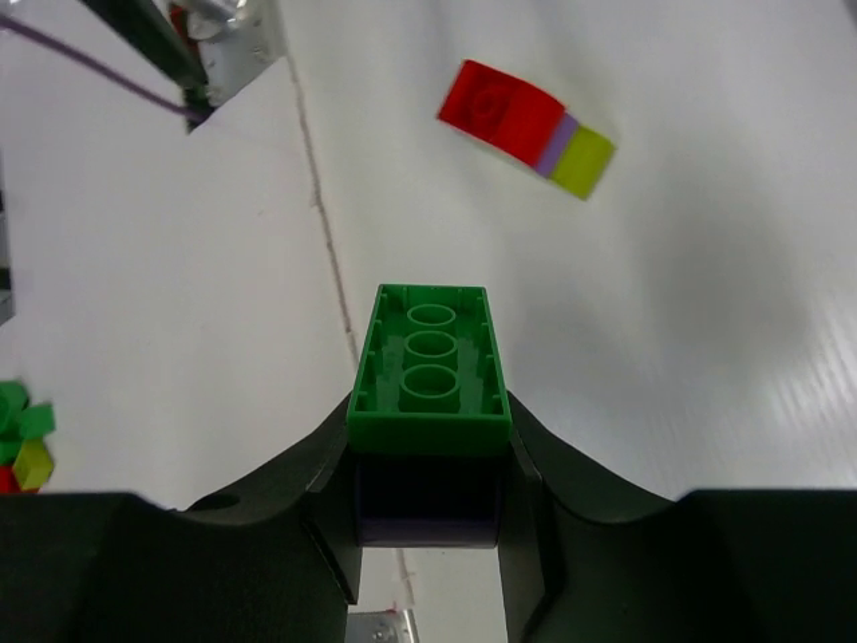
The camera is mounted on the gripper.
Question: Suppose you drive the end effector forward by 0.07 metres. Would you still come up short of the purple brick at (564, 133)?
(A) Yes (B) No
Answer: (A)

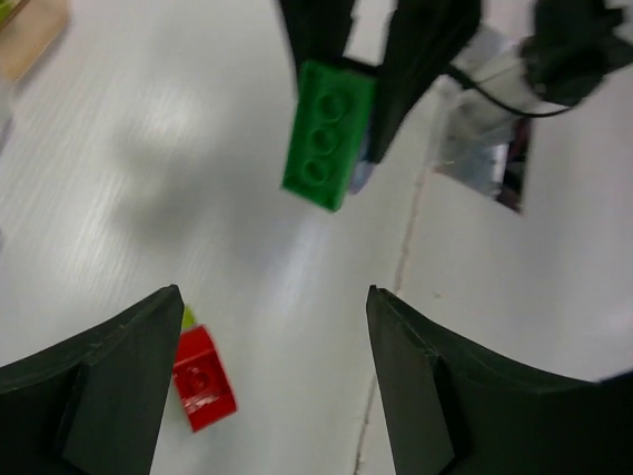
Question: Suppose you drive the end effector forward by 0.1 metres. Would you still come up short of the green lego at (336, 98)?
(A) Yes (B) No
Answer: (B)

